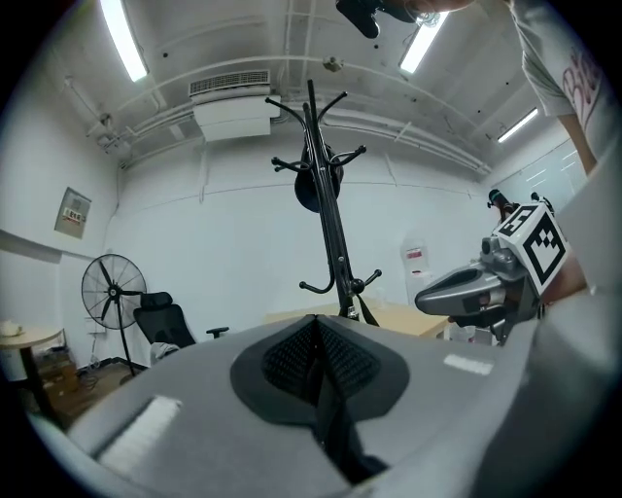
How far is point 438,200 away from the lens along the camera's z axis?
1.964 meters

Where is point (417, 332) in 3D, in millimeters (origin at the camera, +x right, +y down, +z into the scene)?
(451, 374, 491)

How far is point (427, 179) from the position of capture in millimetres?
2015

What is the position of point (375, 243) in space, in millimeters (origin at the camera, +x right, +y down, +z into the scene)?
(735, -15, 1607)

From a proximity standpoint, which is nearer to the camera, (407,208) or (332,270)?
(332,270)

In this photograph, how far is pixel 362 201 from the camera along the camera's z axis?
5.559ft

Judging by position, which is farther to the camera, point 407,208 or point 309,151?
point 407,208

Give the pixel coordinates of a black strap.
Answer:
(334, 439)

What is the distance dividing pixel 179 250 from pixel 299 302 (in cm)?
138.9

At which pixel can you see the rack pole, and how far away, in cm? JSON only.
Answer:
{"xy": [330, 233], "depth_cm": 34.2}

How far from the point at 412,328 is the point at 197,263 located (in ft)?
5.857

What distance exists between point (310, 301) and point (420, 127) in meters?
2.721

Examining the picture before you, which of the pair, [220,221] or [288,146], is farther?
[288,146]

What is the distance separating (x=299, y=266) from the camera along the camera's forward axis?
1432 millimetres

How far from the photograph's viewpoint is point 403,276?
5.181 ft

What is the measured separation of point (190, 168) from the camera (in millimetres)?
1420

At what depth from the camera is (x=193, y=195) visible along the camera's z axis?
4.519ft

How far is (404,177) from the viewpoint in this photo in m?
1.913

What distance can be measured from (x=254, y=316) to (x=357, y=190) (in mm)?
1828
